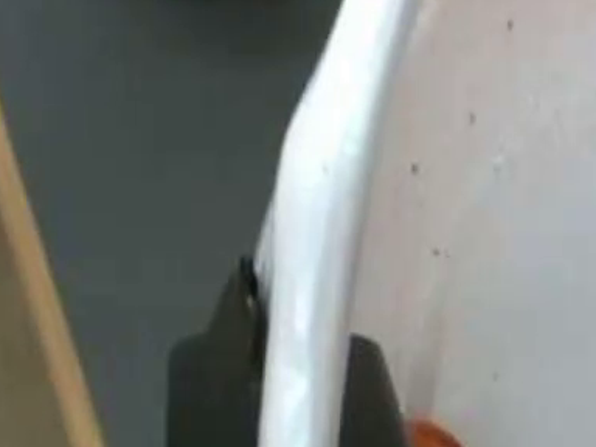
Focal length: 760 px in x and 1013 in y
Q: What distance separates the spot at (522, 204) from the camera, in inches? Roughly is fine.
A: Maybe 7 in.
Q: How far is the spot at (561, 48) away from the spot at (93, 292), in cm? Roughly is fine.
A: Estimated: 24 cm.
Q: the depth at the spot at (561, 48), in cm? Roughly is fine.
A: About 18 cm.
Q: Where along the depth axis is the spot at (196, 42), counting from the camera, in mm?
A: Close to 453 mm.
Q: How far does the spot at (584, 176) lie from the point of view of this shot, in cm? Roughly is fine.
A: Close to 18 cm.
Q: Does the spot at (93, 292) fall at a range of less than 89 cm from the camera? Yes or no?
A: yes
